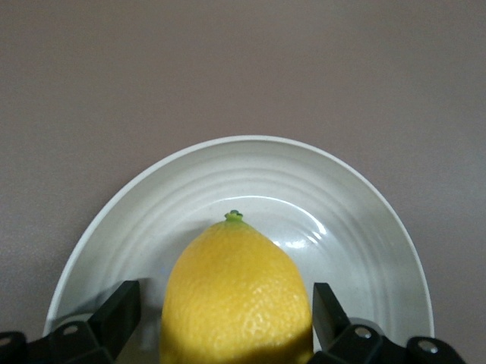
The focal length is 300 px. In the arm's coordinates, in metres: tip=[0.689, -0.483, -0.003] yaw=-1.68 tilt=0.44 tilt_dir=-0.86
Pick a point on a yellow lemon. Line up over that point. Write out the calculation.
Yellow lemon: at (237, 296)
Going straight down, the gripper lands at: (226, 296)
Gap right in the picture ≈ -0.012 m (measured in the arm's xy plane; from this camera angle, the point appears right of the landing spot)
Gap up in the picture ≈ 0.009 m
Picture right, in the arm's axes = (cos(yaw), sin(yaw)) = (cos(-1.68), sin(-1.68)) = (-0.109, -0.994)
Picture up, in the arm's axes = (-sin(yaw), cos(yaw)) = (0.994, -0.109)
Move = gap right × picture right + gap up × picture up = -0.012 × (-0.109, -0.994) + 0.009 × (0.994, -0.109) = (0.010, 0.011) m
New position = tip + move = (0.689, -0.483) + (0.010, 0.011) = (0.699, -0.472) m
Length of the move = √(0.010² + 0.011²) = 0.015 m
Lined up before moving (within 0.02 m)? 0.015 < 0.02, so yes
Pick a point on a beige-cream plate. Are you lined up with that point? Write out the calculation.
Beige-cream plate: at (250, 152)
Going straight down, the gripper lands at: (226, 296)
Gap right in the picture ≈ 0.008 m
Gap up in the picture ≈ 0.077 m
Picture right, in the arm's axes = (cos(yaw), sin(yaw)) = (cos(-1.68), sin(-1.68)) = (-0.109, -0.994)
Picture up, in the arm's axes = (-sin(yaw), cos(yaw)) = (0.994, -0.109)
Move = gap right × picture right + gap up × picture up = 0.008 × (-0.109, -0.994) + 0.077 × (0.994, -0.109) = (0.076, -0.016) m
New position = tip + move = (0.689, -0.483) + (0.076, -0.016) = (0.765, -0.499) m
Length of the move = √(0.076² + (-0.016)²) = 0.078 m
Lined up (within 0.02 m)? 0.078 ≥ 0.02, so no
